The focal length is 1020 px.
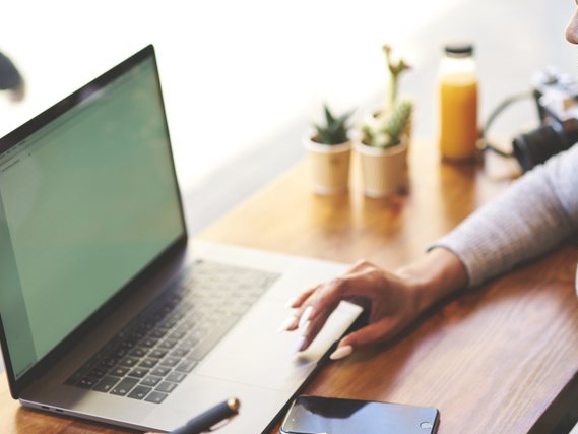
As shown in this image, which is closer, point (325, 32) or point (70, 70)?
point (70, 70)

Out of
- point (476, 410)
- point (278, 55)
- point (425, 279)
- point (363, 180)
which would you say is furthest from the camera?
point (278, 55)

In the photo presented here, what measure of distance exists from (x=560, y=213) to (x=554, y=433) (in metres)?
0.37

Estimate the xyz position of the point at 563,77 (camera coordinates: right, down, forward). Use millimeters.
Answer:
(483, -245, 1757)

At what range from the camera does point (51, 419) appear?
1176 millimetres

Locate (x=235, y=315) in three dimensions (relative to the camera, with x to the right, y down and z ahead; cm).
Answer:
(-7, 13, 133)

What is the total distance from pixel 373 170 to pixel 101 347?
574 millimetres

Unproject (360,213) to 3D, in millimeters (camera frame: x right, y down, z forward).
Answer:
(113, -5, 1614)

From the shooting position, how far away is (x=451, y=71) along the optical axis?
5.62ft

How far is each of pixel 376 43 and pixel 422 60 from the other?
22.7 inches

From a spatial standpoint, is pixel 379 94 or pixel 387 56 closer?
pixel 387 56

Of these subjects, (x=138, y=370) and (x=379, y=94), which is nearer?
(x=138, y=370)

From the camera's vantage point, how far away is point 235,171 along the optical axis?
1904mm

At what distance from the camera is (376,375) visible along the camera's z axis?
1.21m

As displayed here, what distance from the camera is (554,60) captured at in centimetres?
300

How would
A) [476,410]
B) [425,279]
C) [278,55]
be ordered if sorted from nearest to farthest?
[476,410]
[425,279]
[278,55]

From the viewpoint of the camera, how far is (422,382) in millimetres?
1186

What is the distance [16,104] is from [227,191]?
557 millimetres

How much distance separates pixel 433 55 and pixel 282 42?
112 centimetres

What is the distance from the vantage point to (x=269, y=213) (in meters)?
1.63

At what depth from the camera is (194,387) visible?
1.19 m

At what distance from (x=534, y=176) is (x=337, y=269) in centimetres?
32

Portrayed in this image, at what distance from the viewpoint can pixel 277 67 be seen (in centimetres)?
203
